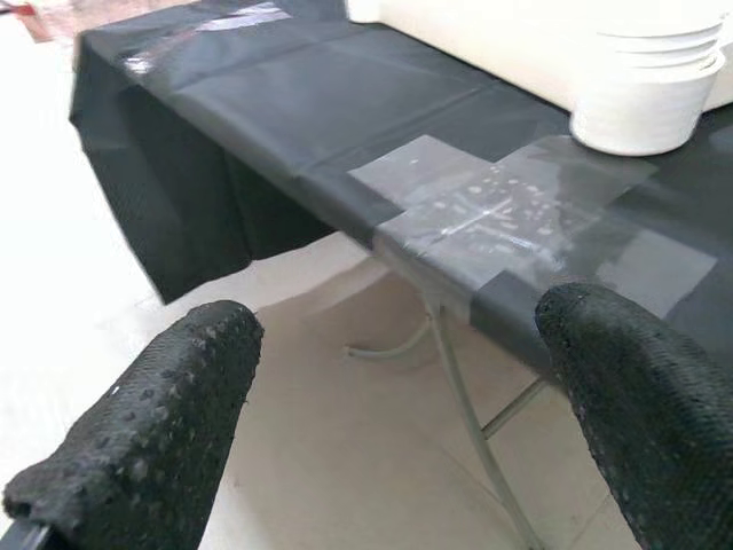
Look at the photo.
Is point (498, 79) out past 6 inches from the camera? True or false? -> true
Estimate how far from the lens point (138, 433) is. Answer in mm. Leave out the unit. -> 58
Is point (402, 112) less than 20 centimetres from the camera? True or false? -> false
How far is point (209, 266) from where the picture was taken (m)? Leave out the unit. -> 0.883
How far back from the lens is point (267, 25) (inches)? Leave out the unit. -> 17.4
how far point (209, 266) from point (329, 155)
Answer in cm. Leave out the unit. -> 69.2
